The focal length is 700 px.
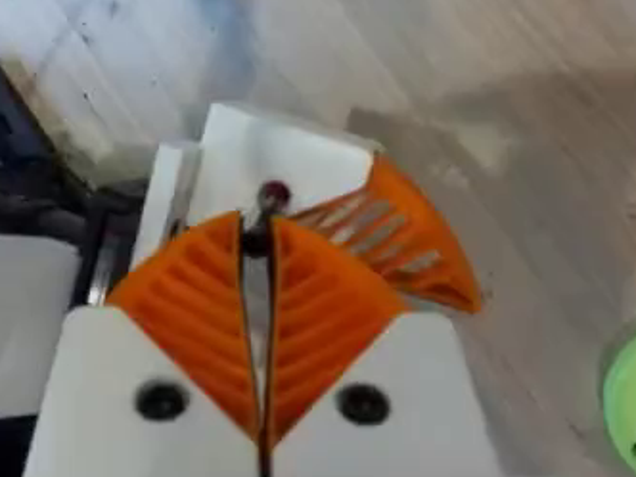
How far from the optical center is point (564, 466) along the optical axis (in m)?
0.39

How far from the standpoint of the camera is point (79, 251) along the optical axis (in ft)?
0.70

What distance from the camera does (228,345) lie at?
13.1cm

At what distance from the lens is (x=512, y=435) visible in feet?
1.29

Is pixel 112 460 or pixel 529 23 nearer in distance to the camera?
pixel 112 460

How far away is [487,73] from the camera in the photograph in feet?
1.19

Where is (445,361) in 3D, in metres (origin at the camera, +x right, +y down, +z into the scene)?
(0.022, 0.022, 0.129)

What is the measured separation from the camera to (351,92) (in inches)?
14.98

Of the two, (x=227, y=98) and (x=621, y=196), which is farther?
(x=227, y=98)

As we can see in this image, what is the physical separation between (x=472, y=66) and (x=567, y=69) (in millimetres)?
45

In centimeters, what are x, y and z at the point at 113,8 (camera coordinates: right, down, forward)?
(-12.2, -13.8, 40.7)

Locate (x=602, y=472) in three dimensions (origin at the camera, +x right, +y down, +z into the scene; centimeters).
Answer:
(14.6, 12.1, 38.4)

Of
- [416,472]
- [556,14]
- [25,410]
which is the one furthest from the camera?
[556,14]

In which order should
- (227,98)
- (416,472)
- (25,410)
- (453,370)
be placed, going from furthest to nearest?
(227,98) → (25,410) → (453,370) → (416,472)

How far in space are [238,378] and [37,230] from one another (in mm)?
145

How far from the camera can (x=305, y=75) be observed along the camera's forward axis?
15.17 inches

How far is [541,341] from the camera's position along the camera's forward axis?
38.0 cm

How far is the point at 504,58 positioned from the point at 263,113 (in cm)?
18.7

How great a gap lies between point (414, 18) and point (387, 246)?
0.629 ft

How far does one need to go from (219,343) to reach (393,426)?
3.6 cm

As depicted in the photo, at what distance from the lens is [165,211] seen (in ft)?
0.67

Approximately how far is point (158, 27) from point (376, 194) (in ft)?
0.81

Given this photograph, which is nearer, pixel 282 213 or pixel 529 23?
pixel 282 213
